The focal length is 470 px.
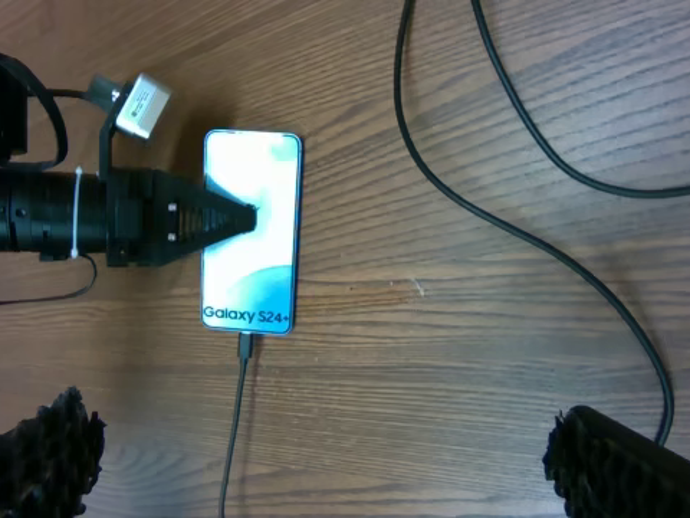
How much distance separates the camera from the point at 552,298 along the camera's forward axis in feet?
0.954

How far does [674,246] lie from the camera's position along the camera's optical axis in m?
0.260

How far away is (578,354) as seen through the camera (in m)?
0.288

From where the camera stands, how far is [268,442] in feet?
1.338

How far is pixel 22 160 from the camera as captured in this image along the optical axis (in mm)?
539

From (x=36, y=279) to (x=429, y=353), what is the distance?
1.578 ft

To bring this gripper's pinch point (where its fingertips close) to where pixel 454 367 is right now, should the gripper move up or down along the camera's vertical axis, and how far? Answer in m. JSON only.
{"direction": "down", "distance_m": 0.040}

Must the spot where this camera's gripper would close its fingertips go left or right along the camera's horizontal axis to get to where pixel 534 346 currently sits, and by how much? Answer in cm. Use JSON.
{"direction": "right", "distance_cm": 12.2}

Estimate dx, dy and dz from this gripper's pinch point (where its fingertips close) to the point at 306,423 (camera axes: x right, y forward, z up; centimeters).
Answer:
(-3.0, 29.2, -10.2)

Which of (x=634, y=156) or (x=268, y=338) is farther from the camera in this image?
(x=268, y=338)

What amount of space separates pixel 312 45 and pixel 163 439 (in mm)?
400

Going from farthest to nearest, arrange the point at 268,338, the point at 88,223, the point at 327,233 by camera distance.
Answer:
the point at 268,338
the point at 327,233
the point at 88,223

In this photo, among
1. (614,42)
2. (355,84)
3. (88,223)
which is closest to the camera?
(614,42)

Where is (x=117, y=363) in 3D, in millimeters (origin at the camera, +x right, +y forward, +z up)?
(-244, 492, -111)

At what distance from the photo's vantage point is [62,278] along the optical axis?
0.524 metres

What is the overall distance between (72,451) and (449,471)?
0.303 m

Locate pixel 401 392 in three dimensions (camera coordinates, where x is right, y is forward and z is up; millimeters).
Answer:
(42, 344, -98)

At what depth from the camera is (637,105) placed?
0.261 m

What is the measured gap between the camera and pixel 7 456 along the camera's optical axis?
0.069m

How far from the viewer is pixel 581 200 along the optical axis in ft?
0.913

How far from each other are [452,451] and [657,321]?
6.18 inches

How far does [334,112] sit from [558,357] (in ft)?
0.747

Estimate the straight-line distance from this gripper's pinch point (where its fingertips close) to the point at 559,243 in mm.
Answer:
237

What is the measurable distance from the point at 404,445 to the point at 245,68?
322 millimetres

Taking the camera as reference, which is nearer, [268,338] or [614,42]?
[614,42]

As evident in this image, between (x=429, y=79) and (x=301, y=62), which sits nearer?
(x=429, y=79)

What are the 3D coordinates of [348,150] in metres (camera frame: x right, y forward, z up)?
(0.003, 0.344, 0.080)
